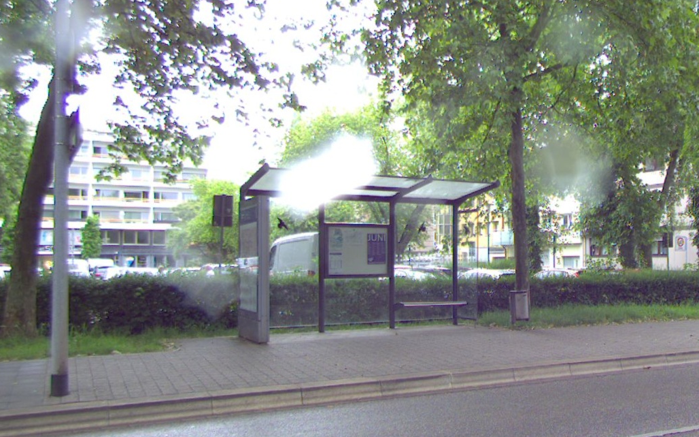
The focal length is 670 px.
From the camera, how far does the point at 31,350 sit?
1009cm

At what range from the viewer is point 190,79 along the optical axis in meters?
17.5

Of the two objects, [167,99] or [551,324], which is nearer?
[551,324]

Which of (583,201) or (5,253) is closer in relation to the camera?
(5,253)

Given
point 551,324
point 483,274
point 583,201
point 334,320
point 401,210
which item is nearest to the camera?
point 551,324

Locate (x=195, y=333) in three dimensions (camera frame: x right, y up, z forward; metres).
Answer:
(-2.60, -1.92, 12.01)

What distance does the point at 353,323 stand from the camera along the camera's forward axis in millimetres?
13311

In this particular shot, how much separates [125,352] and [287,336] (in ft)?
8.33

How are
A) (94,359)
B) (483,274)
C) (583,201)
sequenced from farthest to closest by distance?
(583,201) > (483,274) > (94,359)

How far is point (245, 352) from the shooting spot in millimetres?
9886

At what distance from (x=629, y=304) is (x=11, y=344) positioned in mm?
12264

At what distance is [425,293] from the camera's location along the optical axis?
53.0 feet

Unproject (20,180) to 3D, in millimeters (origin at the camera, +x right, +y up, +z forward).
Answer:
(-5311, 593, 11966)

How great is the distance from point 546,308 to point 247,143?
7229mm

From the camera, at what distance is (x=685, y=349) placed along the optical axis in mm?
10224

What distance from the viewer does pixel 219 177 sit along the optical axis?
257 ft

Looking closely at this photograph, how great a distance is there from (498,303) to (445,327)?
498 centimetres

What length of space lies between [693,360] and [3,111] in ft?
179

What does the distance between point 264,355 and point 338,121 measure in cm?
3415

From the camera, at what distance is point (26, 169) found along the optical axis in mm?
11998

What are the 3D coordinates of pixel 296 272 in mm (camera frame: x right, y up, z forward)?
(-1134, -1173, 15298)

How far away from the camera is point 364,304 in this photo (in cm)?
1571

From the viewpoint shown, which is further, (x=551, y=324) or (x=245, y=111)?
(x=245, y=111)
